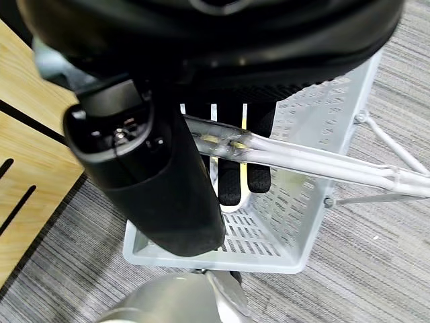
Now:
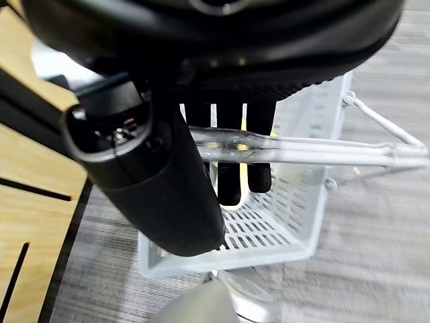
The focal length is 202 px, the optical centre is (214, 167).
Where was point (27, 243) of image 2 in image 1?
[34, 187]
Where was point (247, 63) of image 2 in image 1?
on the gripper
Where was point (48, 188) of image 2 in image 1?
hidden
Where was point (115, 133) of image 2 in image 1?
on the gripper
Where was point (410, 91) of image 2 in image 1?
out of view
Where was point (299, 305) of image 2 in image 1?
out of view
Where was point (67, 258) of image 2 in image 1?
[68, 204]
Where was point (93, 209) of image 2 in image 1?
hidden
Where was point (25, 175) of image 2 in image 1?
[56, 119]
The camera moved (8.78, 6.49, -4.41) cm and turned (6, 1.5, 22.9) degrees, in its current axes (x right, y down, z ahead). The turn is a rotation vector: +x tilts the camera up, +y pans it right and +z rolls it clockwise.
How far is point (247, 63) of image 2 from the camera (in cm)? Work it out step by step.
Same point in image 1: it moves with the camera, so can't triangulate
Depth by eye ≈ 5.1 cm
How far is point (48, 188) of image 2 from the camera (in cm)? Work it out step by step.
Same point in image 1: hidden, so can't triangulate
Depth by eye ≈ 53.6 cm
